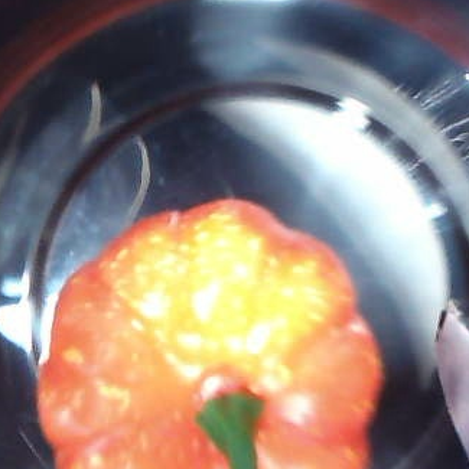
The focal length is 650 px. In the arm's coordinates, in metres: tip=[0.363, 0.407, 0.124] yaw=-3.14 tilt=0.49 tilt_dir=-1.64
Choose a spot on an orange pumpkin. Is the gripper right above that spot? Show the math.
Orange pumpkin: at (209, 348)
Going straight down, the gripper lands at: (211, 326)
Gap right in the picture ≈ 0.000 m
Gap up in the picture ≈ -0.004 m
Picture right, in the arm's axes = (cos(yaw), sin(yaw)) = (cos(-3.14), sin(-3.14)) = (-1.000, -0.002)
Picture up, in the arm's axes = (-sin(yaw), cos(yaw)) = (0.002, -1.000)
Move = gap right * picture right + gap up * picture up = 0.000 * (-1.000, -0.002) + (-0.004) * (0.002, -1.000) = (0.000, 0.004) m
Goal = tip + move = (0.363, 0.407) + (0.000, 0.004) = (0.363, 0.411) m
Length of the move = sqrt(0.000^2 + 0.004^2) = 0.004 m
Lined up (within 0.02 m)? 0.004 < 0.02, so yes
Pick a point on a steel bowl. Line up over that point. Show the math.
Steel bowl: at (345, 29)
Going straight down, the gripper lands at: (211, 326)
Gap right in the picture ≈ 0.041 m
Gap up in the picture ≈ 0.083 m
Picture right, in the arm's axes = (cos(yaw), sin(yaw)) = (cos(-3.14), sin(-3.14)) = (-1.000, -0.002)
Picture up, in the arm's axes = (-sin(yaw), cos(yaw)) = (0.002, -1.000)
Move = gap right * picture right + gap up * picture up = 0.041 * (-1.000, -0.002) + 0.083 * (0.002, -1.000) = (-0.041, -0.083) m
Goal = tip + move = (0.363, 0.407) + (-0.041, -0.083) = (0.322, 0.324) m
Length of the move = sqrt((-0.041)^2 + (-0.083)^2) = 0.093 m
Already lined up (within 0.02 m)? 0.093 >= 0.02, so no
